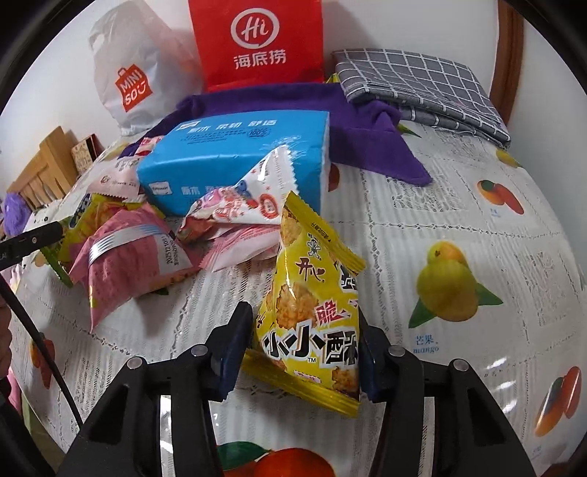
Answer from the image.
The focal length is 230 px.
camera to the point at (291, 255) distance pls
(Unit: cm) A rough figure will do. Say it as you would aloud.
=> nine centimetres
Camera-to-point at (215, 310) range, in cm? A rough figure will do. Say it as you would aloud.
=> thirteen centimetres
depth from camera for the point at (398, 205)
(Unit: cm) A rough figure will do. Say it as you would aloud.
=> eighteen centimetres
